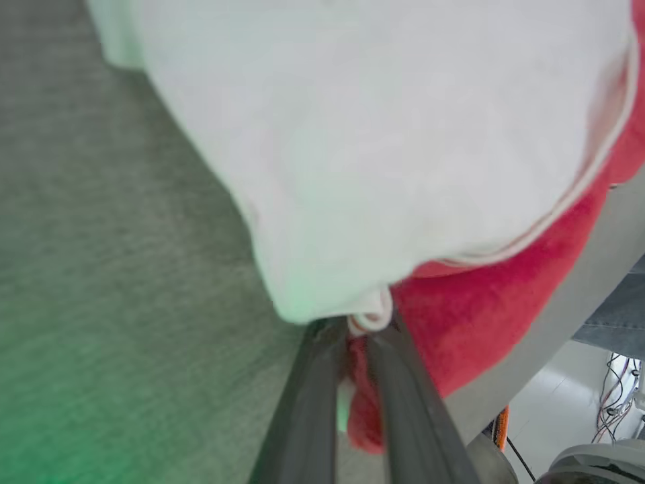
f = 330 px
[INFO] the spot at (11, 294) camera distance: 67 millimeters.
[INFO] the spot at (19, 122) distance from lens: 60 millimeters.
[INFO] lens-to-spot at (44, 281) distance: 68 millimeters.
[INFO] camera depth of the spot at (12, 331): 69 millimeters.
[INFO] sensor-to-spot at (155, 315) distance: 78 millimeters.
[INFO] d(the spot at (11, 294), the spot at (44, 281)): 6 millimeters.
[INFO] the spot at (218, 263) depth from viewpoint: 80 millimeters.
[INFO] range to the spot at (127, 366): 79 millimeters.
